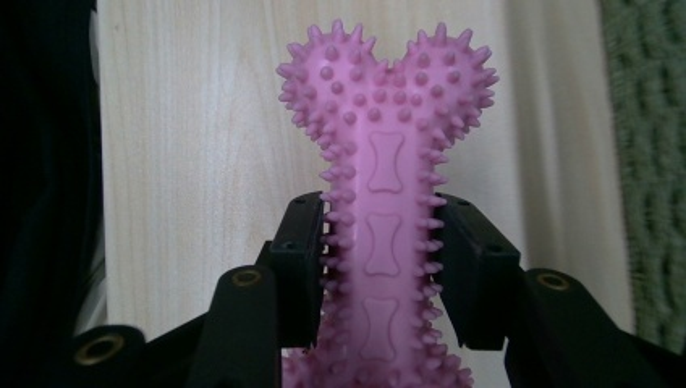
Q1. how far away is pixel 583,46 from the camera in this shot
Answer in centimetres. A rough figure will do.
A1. About 16 cm

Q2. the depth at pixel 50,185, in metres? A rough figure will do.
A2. About 0.22 m

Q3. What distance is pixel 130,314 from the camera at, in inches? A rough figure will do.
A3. About 6 in

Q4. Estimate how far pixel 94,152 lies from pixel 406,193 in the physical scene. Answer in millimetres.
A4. About 247 mm

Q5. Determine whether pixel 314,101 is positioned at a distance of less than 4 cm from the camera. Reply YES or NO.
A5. NO

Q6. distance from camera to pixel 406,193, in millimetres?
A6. About 75 mm

